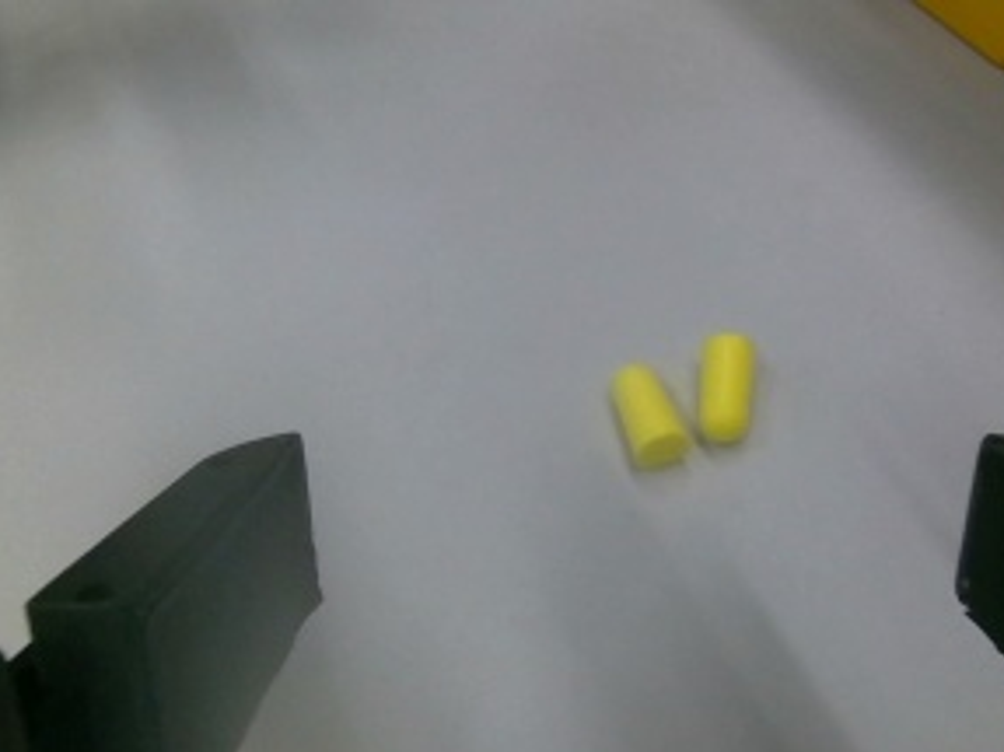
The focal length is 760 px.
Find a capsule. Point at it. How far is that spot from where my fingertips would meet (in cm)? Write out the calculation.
Where the fingertips would meet: pixel (625, 463), depth ≈ 11.2 cm
Capsule: pixel (655, 438), depth ≈ 16.4 cm
Forward = object depth - fingertip depth = 16.4 - 11.2 = 5.2 cm
Right of the fingertips ≈ 1.1 cm
Down from the fingertips ≈ -0.2 cm
Straight-line distance = √(forward² + right² + down²) = √(5.2² + 1.1² + (-0.2)²) = 5.3 cm
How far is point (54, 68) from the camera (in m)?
0.29
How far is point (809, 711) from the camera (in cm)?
14.1
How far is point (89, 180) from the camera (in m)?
0.25
